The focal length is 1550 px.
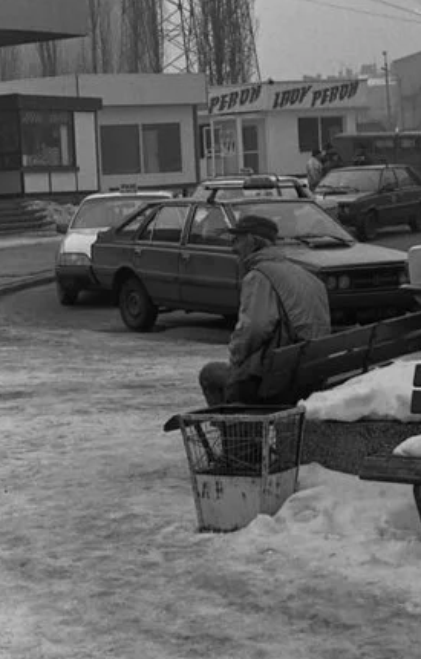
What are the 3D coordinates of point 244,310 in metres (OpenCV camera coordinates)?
(0.18, -0.10, 8.30)

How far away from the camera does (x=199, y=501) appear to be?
7134 mm

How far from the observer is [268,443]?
708 centimetres

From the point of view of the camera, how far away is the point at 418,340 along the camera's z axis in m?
9.49

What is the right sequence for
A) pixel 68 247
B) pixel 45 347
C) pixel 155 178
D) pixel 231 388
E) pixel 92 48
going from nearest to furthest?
pixel 231 388 < pixel 45 347 < pixel 68 247 < pixel 155 178 < pixel 92 48

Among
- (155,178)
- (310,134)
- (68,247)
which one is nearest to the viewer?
(68,247)

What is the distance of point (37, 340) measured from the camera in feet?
52.9

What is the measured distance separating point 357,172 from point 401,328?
23.5 meters

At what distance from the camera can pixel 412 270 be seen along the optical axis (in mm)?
13954

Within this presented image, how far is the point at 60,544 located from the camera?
279 inches

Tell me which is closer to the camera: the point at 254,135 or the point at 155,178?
the point at 155,178

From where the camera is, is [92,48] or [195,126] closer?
[195,126]

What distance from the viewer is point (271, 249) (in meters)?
8.28

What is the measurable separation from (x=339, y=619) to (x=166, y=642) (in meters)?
0.65

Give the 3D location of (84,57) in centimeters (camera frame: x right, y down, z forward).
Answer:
(-597, -1292, 7338)

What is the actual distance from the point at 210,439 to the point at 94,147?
37143 mm

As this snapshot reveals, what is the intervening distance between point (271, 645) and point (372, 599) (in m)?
0.62

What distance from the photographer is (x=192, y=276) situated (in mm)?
16287

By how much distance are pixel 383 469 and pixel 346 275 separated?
28.0ft

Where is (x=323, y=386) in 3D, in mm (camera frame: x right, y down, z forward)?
(657, 333, 8958)

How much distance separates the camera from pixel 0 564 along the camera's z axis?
6778 mm

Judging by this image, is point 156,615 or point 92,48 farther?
point 92,48

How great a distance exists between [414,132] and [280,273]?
139 ft
